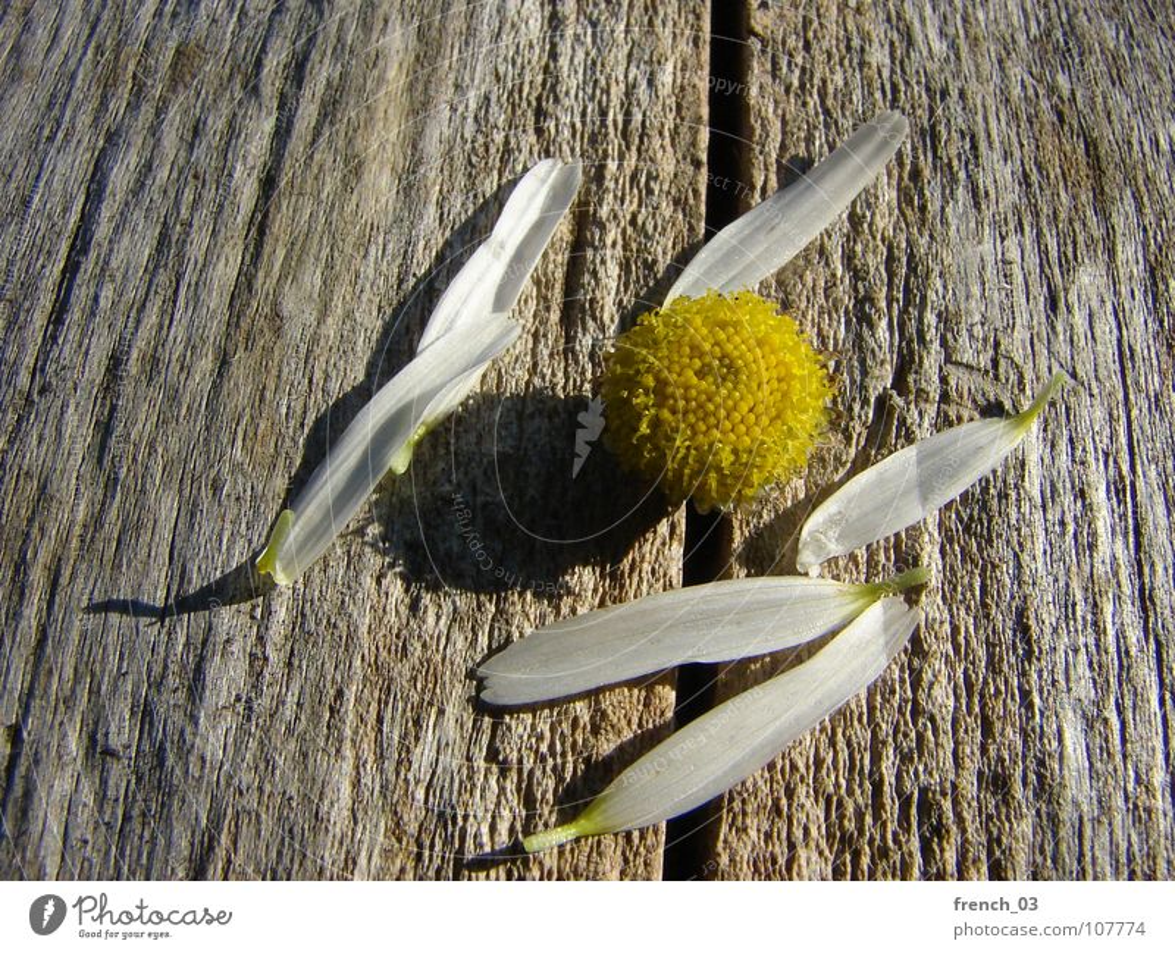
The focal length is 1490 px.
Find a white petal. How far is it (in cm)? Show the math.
Position in the image: (676, 632)
Opposite edges: (482, 676), (923, 579)
Apparent span = sqrt((923 - 482)**2 + (676 - 579)**2) = 452 px
True span ~ 2.0 cm
Distance = focal length * true span / apparent span = 1490 * 2.0 / 452 = 6.6 cm
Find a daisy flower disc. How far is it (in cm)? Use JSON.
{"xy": [716, 397], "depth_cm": 6.5}
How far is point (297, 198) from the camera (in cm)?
7.7
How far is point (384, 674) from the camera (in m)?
0.066
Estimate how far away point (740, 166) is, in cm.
7.8
